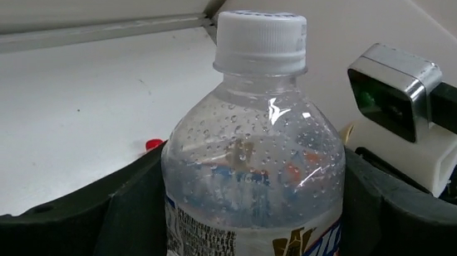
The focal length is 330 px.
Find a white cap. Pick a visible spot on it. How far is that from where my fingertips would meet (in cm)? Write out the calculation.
Where the fingertips would meet: at (255, 147), depth: about 14.9 cm
White cap: at (257, 43), depth: about 10.5 cm
Forward = object depth - fingertip depth = 10.5 - 14.9 = -4.4 cm
Right of the fingertips: about 0.3 cm
Down from the fingertips: about -3.8 cm
Straight-line distance = sqrt(forward^2 + right^2 + down^2) = sqrt((-4.4)^2 + 0.3^2 + (-3.8)^2) = 5.8 cm
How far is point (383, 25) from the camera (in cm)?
72.9
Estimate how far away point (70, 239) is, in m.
0.069
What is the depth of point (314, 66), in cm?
84.2
